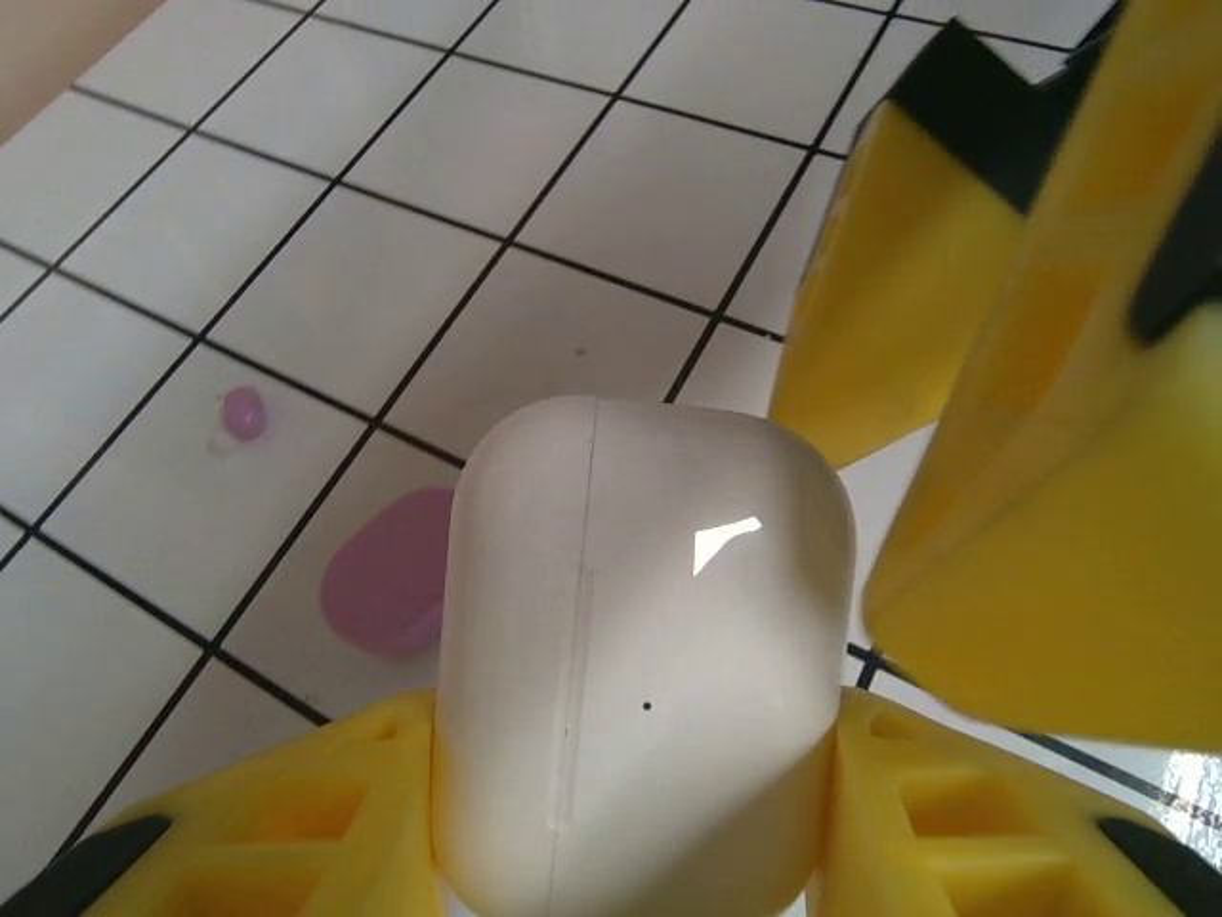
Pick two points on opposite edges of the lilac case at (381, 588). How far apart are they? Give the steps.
True span ≈ 4.9 cm
Edge pixels: (376, 655), (389, 504)
Apparent span = √((389 − 376)² + (655 − 504)²) = 152 px
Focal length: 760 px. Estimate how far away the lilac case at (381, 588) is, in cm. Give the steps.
Distance = focal length × true span / apparent span = 760 × 4.9 / 152 = 24.5 cm
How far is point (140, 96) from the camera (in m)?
0.409
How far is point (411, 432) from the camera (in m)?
0.293
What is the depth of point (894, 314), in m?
0.133
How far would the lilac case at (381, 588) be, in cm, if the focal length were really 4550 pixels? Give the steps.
Distance = focal length × true span / apparent span = 4550 × 4.9 / 152 = 146.7 cm
